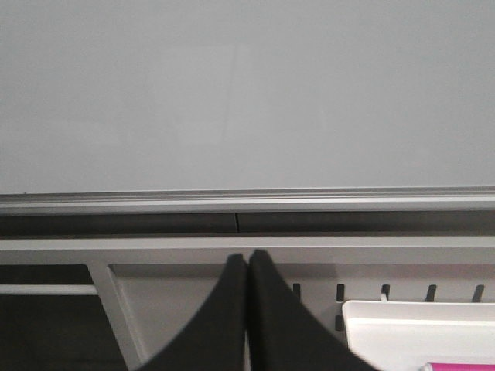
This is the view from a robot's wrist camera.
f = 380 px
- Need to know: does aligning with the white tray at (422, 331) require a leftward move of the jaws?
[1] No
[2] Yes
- [1]
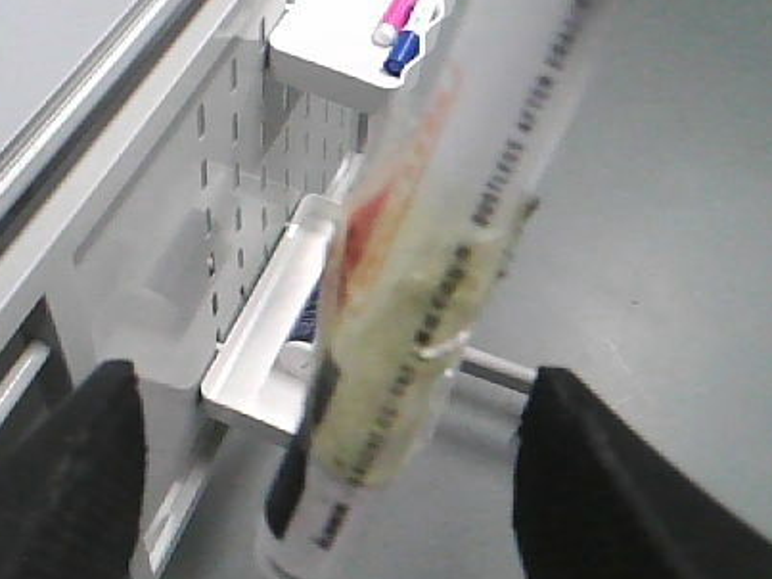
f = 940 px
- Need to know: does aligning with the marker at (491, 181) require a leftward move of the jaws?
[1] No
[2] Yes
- [1]
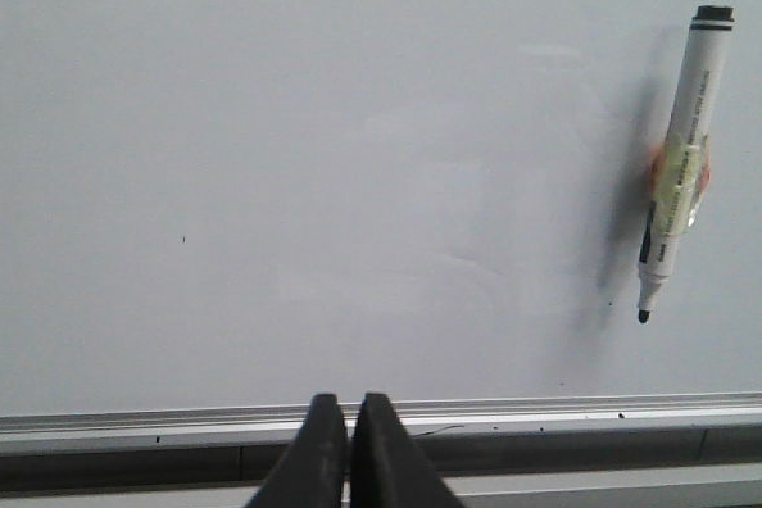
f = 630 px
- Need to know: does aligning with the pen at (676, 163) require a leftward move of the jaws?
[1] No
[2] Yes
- [1]
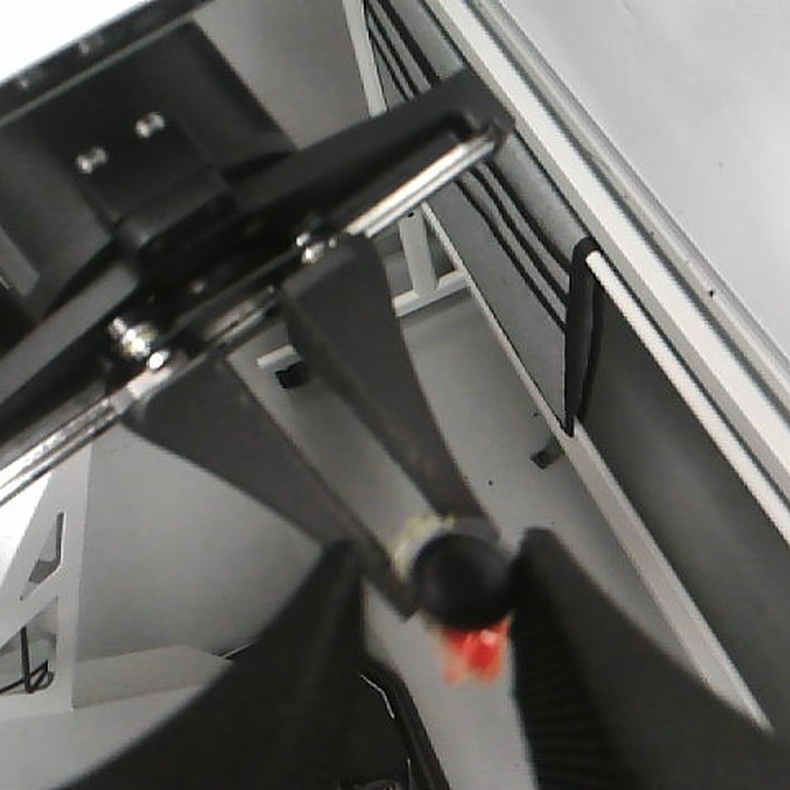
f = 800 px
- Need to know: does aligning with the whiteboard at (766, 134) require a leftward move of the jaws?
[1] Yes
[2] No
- [2]
